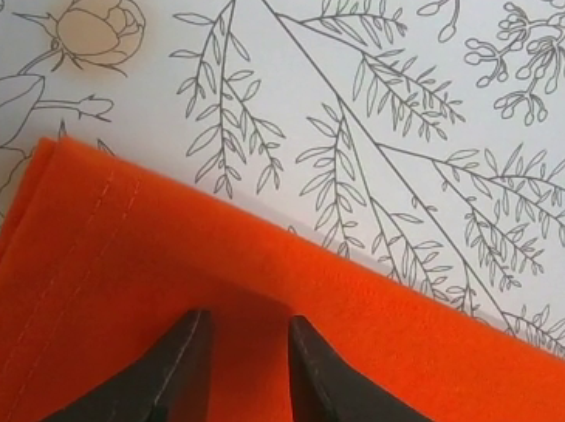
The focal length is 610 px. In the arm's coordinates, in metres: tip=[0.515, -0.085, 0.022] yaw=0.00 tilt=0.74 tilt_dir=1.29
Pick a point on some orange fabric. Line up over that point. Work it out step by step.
Orange fabric: at (109, 248)
Where the gripper would land: (243, 327)
Offset right in the image ≈ -0.032 m
Offset up in the image ≈ 0.021 m
Image right, in the arm's axes = (cos(yaw), sin(yaw)) = (cos(0.00), sin(0.00)) = (1.000, 0.000)
Image up, in the arm's axes = (-sin(yaw), cos(yaw)) = (0.000, 1.000)
Move = offset right × image right + offset up × image up = -0.032 × (1.000, 0.000) + 0.021 × (0.000, 1.000) = (-0.032, 0.021) m
Target = tip + move = (0.515, -0.085) + (-0.032, 0.021) = (0.483, -0.064) m
Length of the move = √((-0.032)² + 0.021²) = 0.038 m
Lined up to begin with (within 0.02 m)? 0.038 ≥ 0.02, so no
